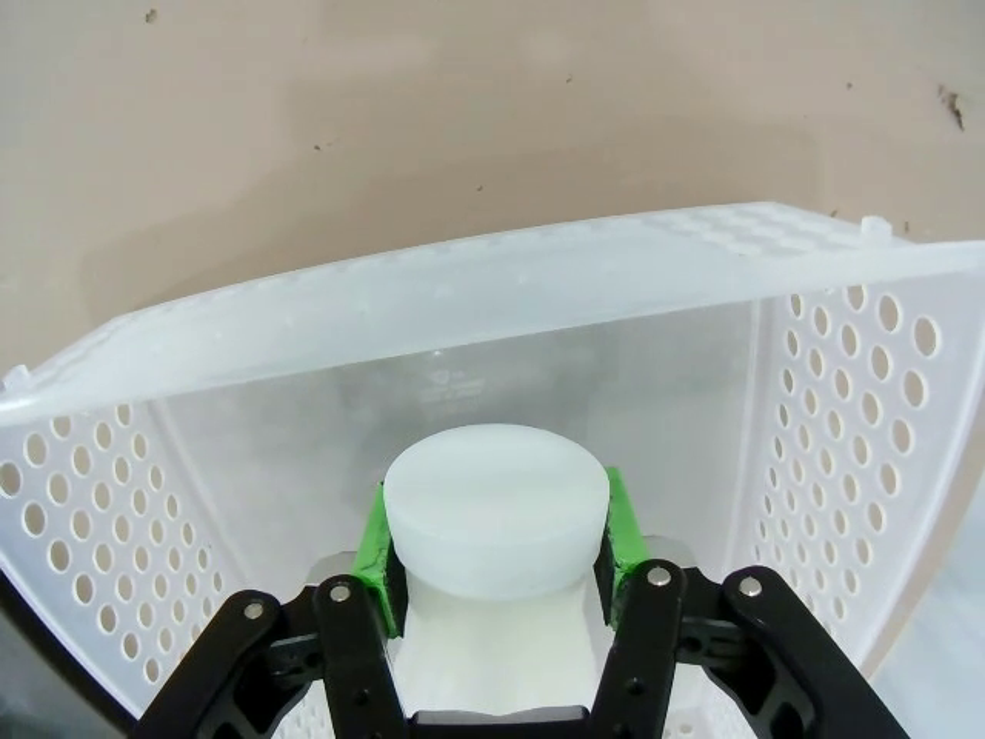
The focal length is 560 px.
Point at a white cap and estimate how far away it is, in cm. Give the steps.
Position in the image: (497, 507)
Edge pixels: (387, 512), (607, 512)
Size in pixels = 607 - 387 = 220 px
True size: about 4.8 cm
Distance from the camera = focal length * true size / size in pixels = 560 * 4.8 / 220 = 12.2 cm
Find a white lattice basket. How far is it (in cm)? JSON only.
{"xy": [781, 408], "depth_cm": 15.9}
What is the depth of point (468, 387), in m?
0.157
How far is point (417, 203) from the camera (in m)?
0.132
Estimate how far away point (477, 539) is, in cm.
11.1
